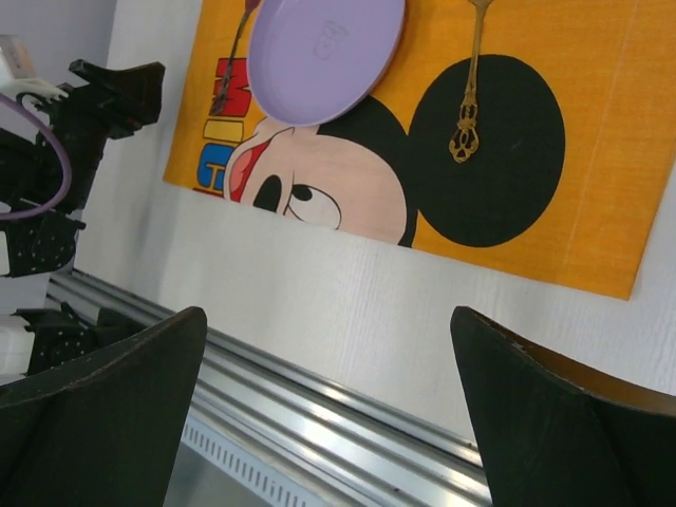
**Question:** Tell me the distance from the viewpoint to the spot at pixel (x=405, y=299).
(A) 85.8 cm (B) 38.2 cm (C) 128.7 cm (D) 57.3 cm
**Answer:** B

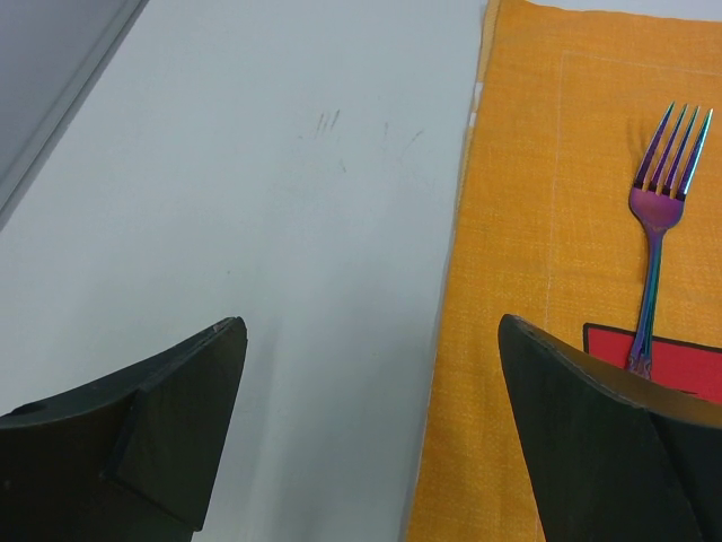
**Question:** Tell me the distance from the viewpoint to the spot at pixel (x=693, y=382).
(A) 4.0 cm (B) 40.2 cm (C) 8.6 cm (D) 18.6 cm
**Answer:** D

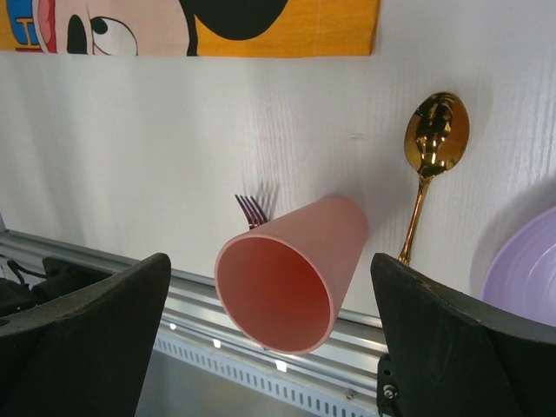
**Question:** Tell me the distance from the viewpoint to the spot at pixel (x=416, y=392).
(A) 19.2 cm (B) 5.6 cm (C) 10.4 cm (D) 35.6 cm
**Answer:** C

